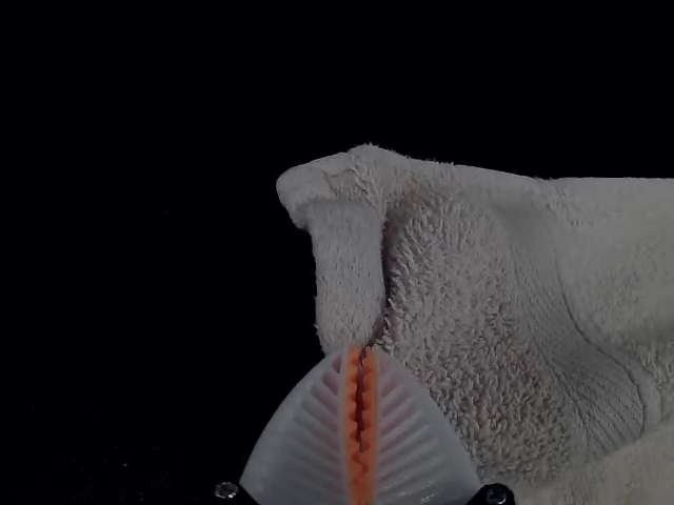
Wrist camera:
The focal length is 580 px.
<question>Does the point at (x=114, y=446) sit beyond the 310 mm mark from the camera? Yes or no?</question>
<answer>no</answer>
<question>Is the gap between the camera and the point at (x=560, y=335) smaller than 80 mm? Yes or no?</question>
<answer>no</answer>
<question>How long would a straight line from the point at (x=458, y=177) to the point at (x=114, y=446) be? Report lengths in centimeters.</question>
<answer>15.0</answer>
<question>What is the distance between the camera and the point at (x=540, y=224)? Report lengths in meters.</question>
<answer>0.165</answer>
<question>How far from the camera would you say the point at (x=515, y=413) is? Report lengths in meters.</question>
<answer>0.147</answer>
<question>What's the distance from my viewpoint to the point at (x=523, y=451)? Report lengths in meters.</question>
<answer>0.144</answer>
